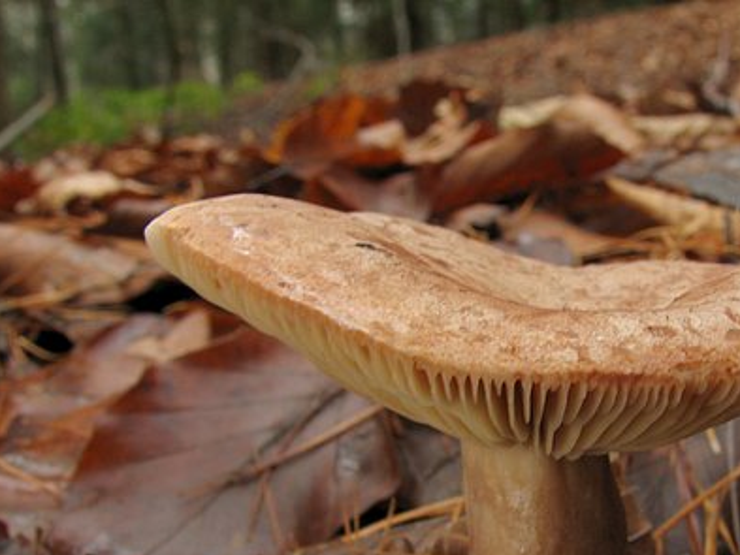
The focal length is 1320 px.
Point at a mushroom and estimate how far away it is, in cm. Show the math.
Pixel: (531, 394)
Edge pixels: (153, 224), (690, 433)
Span in pixels = sqrt((690 - 153)^2 + (433 - 224)^2) = 576 px
Real span ≈ 5.8 cm
Distance = focal length * real span / span in pixels = 1320 * 5.8 / 576 = 13.3 cm
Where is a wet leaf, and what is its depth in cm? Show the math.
Pixel: (223, 461)
Edge pixels: (57, 514), (381, 420)
Span in pixels = sqrt((381 - 57)^2 + (514 - 420)^2) = 337 px
Real span ≈ 5.0 cm
Distance = focal length * real span / span in pixels = 1320 * 5.0 / 337 = 19.6 cm
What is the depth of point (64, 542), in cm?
19.0
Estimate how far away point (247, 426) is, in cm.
20.4
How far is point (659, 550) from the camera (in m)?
0.178
